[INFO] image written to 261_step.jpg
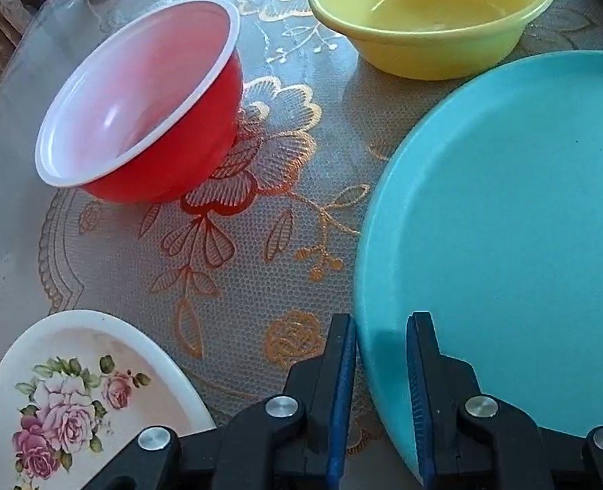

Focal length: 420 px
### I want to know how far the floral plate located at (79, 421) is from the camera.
About 0.154 m from the camera.

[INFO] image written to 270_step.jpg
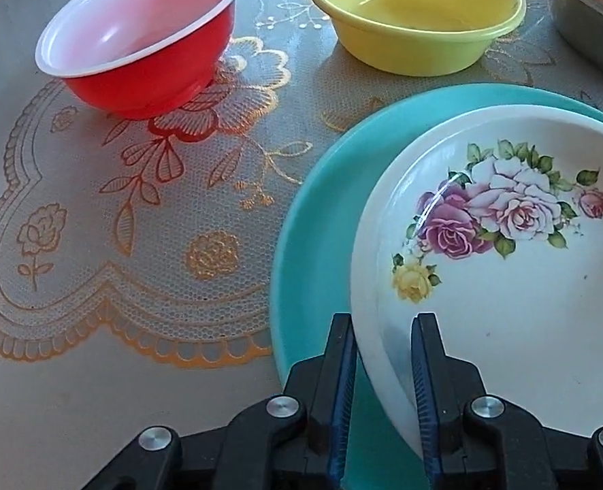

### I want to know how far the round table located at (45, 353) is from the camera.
Looks like 0.152 m.

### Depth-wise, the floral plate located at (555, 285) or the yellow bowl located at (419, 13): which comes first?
The closer one is the floral plate.

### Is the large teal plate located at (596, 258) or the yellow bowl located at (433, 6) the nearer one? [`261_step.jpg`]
The large teal plate is closer to the camera.

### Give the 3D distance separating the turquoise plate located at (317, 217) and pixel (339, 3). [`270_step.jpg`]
I get 0.137 m.

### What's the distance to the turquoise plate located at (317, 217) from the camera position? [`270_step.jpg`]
0.156 m, roughly.

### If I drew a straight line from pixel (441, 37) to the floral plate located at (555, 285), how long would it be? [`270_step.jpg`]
My estimate is 0.115 m.

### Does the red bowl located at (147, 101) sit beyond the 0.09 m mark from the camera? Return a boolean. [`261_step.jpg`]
true

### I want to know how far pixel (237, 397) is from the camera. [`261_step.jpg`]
About 0.144 m from the camera.

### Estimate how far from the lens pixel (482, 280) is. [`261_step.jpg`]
About 0.128 m.

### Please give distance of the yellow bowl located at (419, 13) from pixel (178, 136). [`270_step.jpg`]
Approximately 0.163 m.

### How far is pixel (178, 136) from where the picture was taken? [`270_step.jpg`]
Roughly 0.197 m.

